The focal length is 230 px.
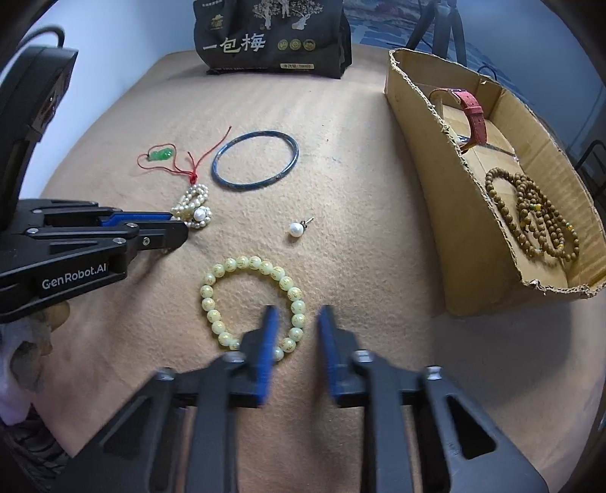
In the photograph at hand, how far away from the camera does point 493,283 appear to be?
6.7 cm

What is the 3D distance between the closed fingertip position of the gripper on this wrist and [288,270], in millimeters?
27

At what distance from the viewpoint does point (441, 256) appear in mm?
119

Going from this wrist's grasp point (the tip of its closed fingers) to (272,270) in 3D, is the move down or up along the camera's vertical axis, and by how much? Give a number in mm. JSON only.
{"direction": "up", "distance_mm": 26}

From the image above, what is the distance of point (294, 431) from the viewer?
93mm

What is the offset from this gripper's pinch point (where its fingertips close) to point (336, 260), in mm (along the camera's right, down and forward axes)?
(21, -32, 1)

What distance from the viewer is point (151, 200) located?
16.4 cm

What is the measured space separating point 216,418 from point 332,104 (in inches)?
9.91

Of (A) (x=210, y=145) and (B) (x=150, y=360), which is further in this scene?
(A) (x=210, y=145)

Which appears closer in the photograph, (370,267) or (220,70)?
(370,267)

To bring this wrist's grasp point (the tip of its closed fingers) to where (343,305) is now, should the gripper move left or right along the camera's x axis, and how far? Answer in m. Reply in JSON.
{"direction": "right", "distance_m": 0.023}

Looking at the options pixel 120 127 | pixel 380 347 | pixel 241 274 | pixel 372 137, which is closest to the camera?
pixel 380 347

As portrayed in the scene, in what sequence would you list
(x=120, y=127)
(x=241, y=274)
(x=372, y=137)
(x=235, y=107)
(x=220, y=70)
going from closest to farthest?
(x=241, y=274) < (x=372, y=137) < (x=235, y=107) < (x=120, y=127) < (x=220, y=70)

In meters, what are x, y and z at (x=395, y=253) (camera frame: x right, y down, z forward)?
(0.058, 0.001, 0.129)

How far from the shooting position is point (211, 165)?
0.17 m

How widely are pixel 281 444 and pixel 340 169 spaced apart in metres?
0.18

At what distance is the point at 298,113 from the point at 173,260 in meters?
0.17

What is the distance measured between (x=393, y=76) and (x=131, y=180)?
264mm

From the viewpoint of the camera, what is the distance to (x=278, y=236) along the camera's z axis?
0.14 meters

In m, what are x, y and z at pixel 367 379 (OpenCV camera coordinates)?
(0.023, 0.043, 0.067)

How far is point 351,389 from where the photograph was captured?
65mm

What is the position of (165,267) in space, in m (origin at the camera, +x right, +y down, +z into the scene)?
(-0.089, 0.010, 0.138)

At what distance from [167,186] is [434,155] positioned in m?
0.20

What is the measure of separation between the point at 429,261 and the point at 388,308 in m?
0.04

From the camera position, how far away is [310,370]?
10.7 cm

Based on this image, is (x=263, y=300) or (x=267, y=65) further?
(x=267, y=65)

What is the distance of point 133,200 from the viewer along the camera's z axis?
0.17 m
